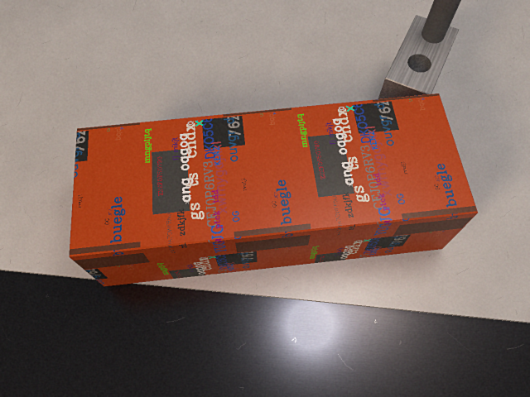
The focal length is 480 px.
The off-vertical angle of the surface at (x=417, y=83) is 90°.
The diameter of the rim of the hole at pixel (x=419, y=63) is 0.6 in.
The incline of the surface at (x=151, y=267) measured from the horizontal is 90°.
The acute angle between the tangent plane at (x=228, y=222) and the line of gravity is 90°.
